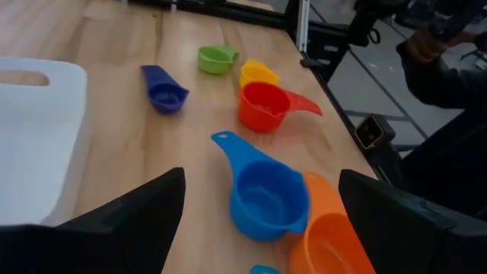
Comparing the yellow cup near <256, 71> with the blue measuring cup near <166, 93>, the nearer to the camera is the blue measuring cup.
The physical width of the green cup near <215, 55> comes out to 6.3 cm.
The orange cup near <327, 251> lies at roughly 26.5 cm from the camera.
